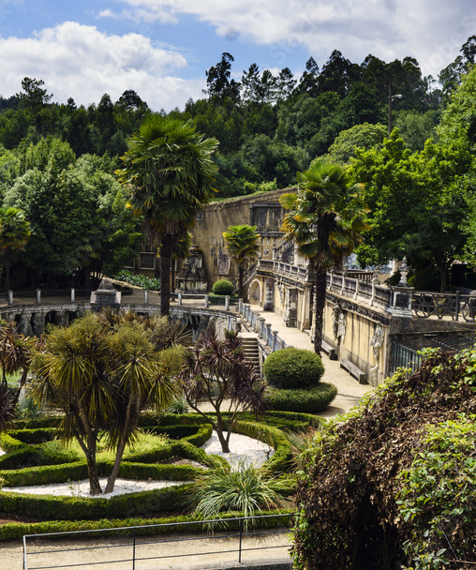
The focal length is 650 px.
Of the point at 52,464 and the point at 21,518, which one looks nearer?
the point at 21,518

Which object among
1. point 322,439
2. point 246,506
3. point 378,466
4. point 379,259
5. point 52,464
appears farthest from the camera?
point 379,259

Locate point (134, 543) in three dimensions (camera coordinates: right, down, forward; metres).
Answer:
(-1.94, 4.85, 12.97)

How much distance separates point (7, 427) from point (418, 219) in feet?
62.4

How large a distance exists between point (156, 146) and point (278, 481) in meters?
16.6

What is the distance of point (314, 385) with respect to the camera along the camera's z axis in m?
25.5

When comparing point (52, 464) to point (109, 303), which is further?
point (109, 303)

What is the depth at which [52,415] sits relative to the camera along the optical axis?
25147 mm

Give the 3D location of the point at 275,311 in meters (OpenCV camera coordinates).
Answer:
(2.84, 1.97, 49.45)

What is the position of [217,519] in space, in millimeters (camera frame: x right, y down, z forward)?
(-433, 5330, 15492)

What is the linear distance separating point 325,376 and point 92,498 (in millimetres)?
14457

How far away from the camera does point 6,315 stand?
44.3 metres

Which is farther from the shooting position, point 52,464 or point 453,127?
point 453,127

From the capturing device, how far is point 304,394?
80.5 feet

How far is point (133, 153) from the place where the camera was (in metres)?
29.3

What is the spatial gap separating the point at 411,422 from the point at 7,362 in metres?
17.9

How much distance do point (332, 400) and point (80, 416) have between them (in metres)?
10.8

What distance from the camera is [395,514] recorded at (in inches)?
237

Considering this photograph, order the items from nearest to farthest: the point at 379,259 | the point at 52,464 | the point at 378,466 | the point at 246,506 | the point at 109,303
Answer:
the point at 378,466 < the point at 246,506 < the point at 52,464 < the point at 379,259 < the point at 109,303

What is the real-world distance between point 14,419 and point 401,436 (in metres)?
20.1

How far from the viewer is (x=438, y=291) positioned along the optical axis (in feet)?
109

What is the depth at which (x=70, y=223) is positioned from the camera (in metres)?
48.5

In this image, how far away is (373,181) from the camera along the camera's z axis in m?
30.4
